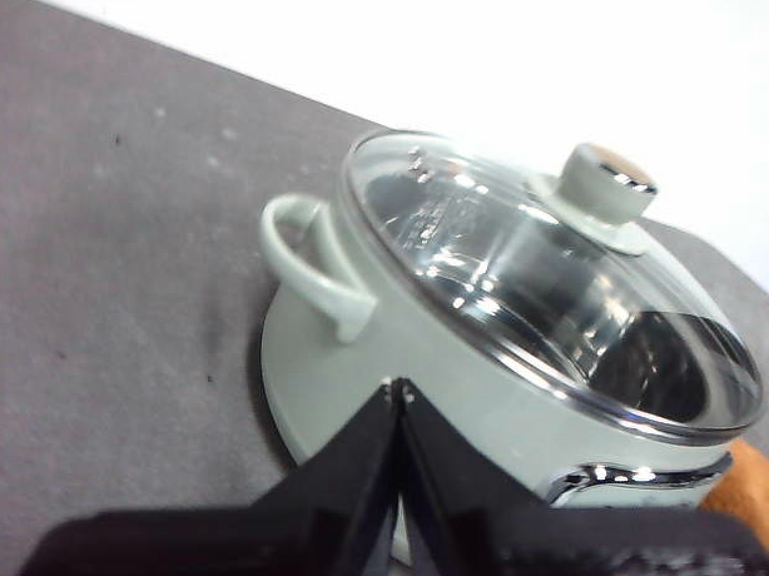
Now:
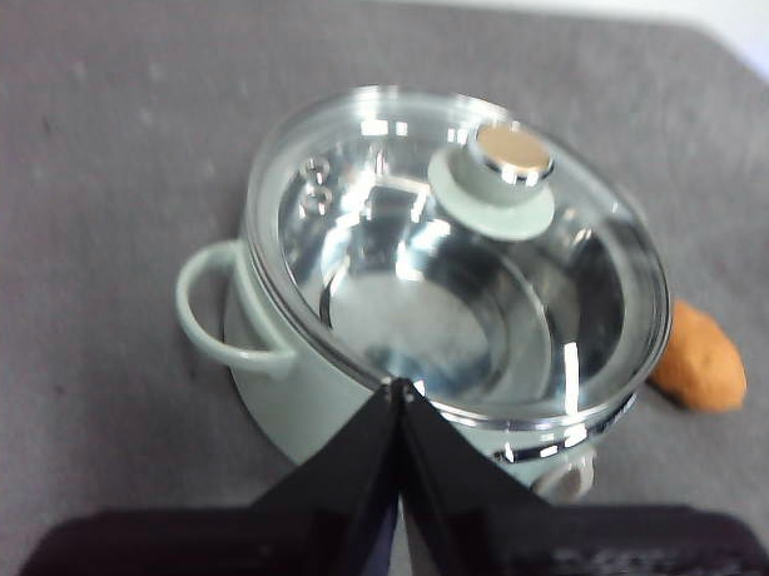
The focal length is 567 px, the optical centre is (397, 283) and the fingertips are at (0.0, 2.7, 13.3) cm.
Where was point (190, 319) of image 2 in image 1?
[275, 240]
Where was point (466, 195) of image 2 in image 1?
[568, 204]
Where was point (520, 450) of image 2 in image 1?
[611, 467]
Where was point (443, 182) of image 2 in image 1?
[545, 191]
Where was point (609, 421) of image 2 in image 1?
[706, 475]
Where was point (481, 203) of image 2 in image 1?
[582, 212]
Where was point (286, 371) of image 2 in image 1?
[361, 323]
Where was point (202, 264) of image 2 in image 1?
[287, 208]
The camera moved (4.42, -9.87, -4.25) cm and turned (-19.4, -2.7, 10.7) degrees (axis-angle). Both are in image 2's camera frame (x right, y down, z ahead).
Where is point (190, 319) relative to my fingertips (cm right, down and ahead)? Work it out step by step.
Match in image 1: (275, 240)
Lens distortion: small
With the camera's turn undone = (275, 240) rotated by (19.4, 2.7, -10.7) degrees = (269, 60)
Disparity in y = 60 - 319 = -259 px
Pixels from centre = 60 - 283 = -223 px
Depth = (focal length * move down - pixels from centre * move ahead) / disparity = (567 * (-9.87) - (-223) * (-4.25)) / (-259) = (-5596.29 - 947.75) / (-259) = -6544.04 / (-259) = 25.3 cm
Right of the camera = (x - centre x) * depth / focal length = (190 - 397) * 25.3 / 567 = -9.2 cm
Down from the camera = (y - centre y) * depth / focal length = (319 - 283) * 25.3 / 567 = 1.6 cm
From the fingertips = (right, down, depth) - fingertips = (-9.2, 1.6, 25.3) - (0.0, 2.7, 13.3) = (-9.2, -1.1, 12.0) cm
Between the fingers? no
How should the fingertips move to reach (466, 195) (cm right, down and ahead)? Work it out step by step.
Match in image 1: (568, 204)
Lens distortion: small
With the camera's turn undone = (568, 204) rotated by (19.4, 2.7, -10.7) degrees = (582, -52)
Disparity in y = -52 - 195 = -247 px
Pixels from centre = -52 - 283 = -335 px
Depth = (focal length * move down - pixels from centre * move ahead) / disparity = (567 * (-9.87) - (-335) * (-4.25)) / (-247) = (-5596.29 - 1423.75) / (-247) = -7020.04 / (-247) = 28.4 cm
Right of the camera = (x - centre x) * depth / focal length = (466 - 397) * 28.4 / 567 = 3.5 cm
Down from the camera = (y - centre y) * depth / focal length = (195 - 283) * 28.4 / 567 = -4.4 cm
From the fingertips = (right, down, depth) - fingertips = (3.5, -4.4, 28.4) - (0.0, 2.7, 13.3) = (3.5, -7.1, 15.1) cm
Between the fingers? no
